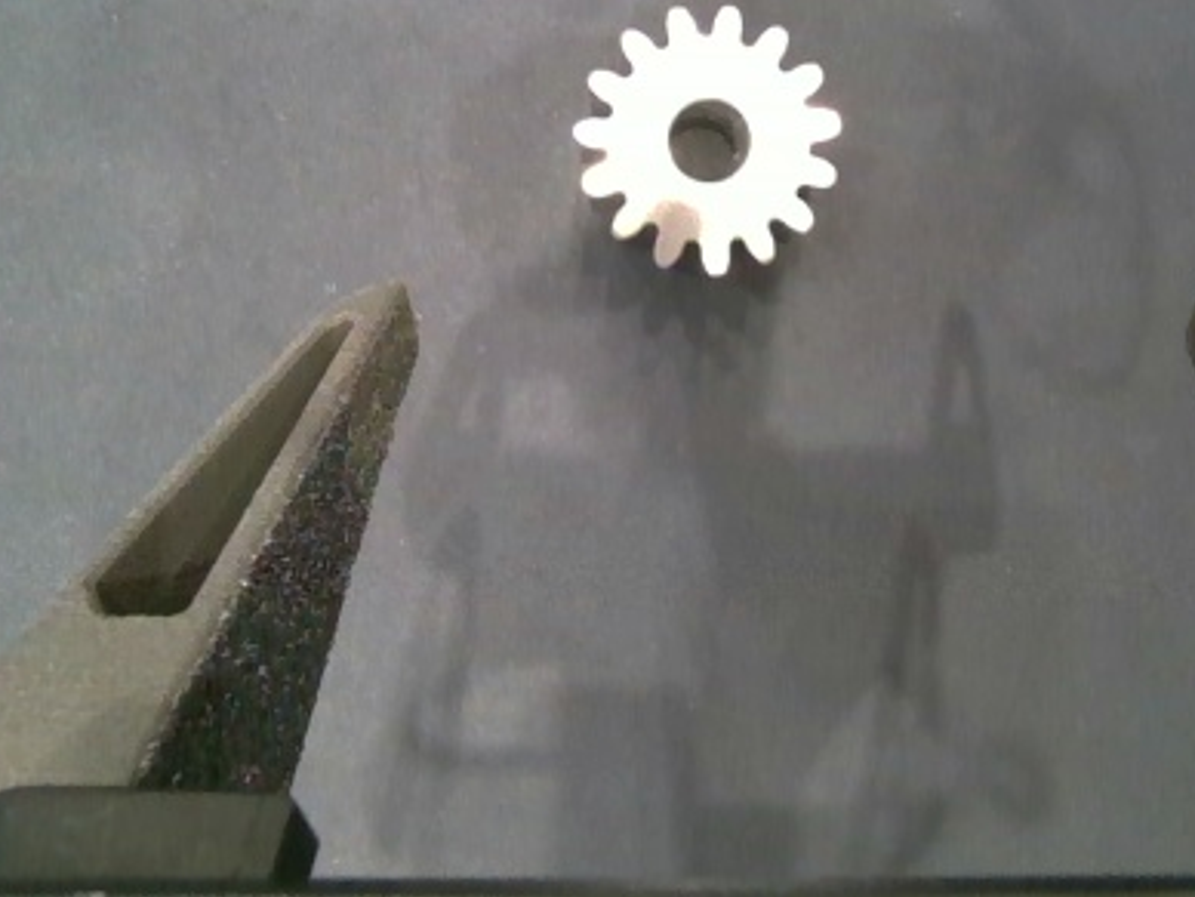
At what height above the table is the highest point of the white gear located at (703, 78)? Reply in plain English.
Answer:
The top of the white gear located at (703, 78) is 0.031 meters above the table.
